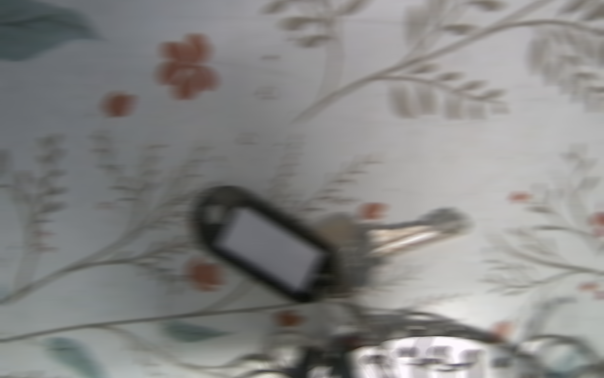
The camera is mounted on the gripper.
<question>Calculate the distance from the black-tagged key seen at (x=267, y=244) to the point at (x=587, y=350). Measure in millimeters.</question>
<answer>About 119mm</answer>
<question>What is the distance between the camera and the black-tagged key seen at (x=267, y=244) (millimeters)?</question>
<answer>About 96mm</answer>
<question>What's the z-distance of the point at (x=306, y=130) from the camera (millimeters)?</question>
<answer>About 91mm</answer>
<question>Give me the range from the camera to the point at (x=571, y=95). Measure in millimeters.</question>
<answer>About 85mm</answer>
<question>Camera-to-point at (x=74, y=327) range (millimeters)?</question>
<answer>About 105mm</answer>
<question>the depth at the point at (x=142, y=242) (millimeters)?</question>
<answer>About 100mm</answer>
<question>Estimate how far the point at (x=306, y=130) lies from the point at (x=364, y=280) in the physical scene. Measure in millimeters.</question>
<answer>About 50mm</answer>
